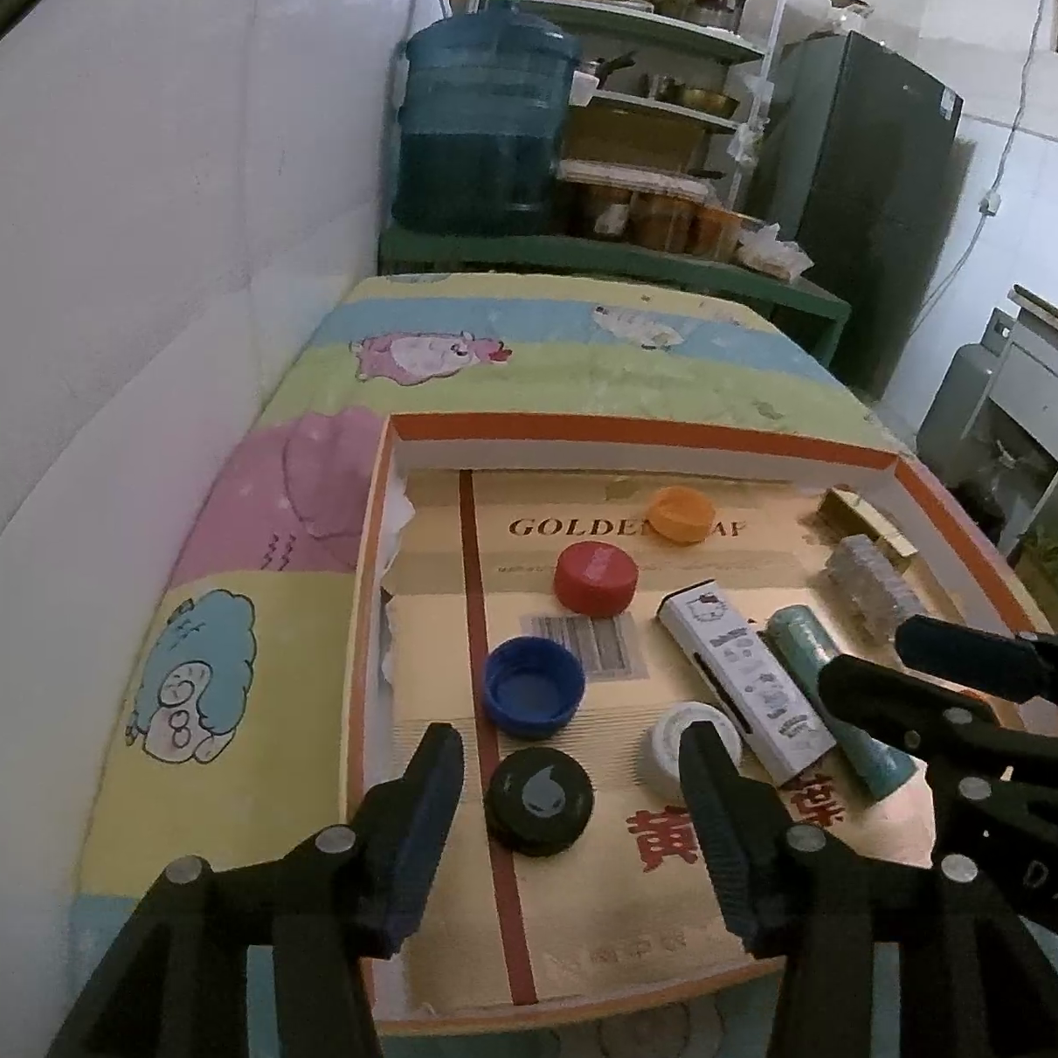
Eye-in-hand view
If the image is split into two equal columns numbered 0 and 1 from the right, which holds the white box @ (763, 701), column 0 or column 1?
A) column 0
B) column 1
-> A)
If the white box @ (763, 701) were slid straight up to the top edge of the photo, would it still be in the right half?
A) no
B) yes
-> B)
